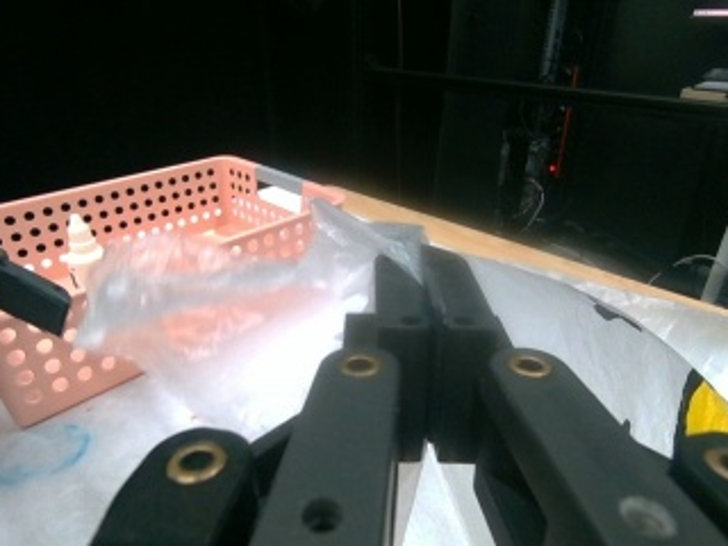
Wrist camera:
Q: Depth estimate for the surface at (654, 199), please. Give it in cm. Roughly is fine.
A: Maybe 164 centimeters.
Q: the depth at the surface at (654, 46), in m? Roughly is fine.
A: Its depth is about 1.63 meters.
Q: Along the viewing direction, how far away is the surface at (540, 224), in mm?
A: Depth: 1991 millimeters.
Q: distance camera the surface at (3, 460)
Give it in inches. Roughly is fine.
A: Depth: 11 inches.
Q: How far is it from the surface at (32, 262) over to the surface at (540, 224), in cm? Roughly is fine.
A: Approximately 185 centimeters.
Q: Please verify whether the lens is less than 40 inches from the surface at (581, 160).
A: no
